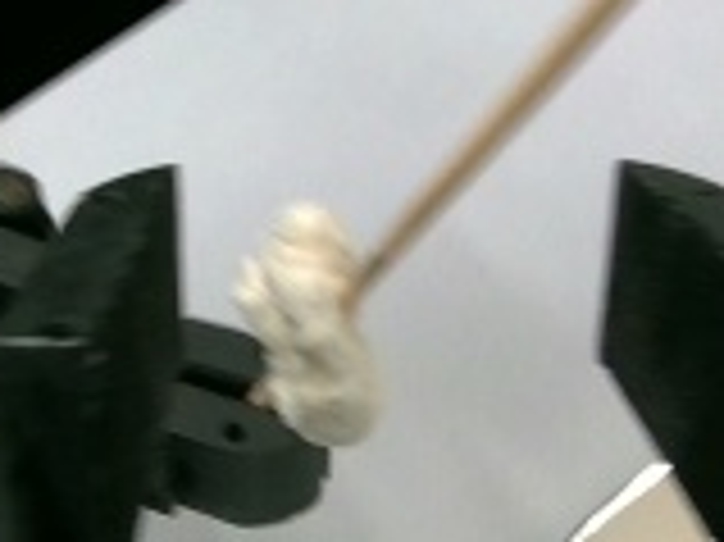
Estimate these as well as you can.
- what's the real distance the spot at (15, 485) to the spot at (257, 239)
I need it in centimetres.
= 24.3
- Along the viewing direction, how far away is the spot at (357, 398) in centimetres?
= 13.8
- What's the distance to the spot at (257, 498) from the camera position in centimetres?
= 14.7
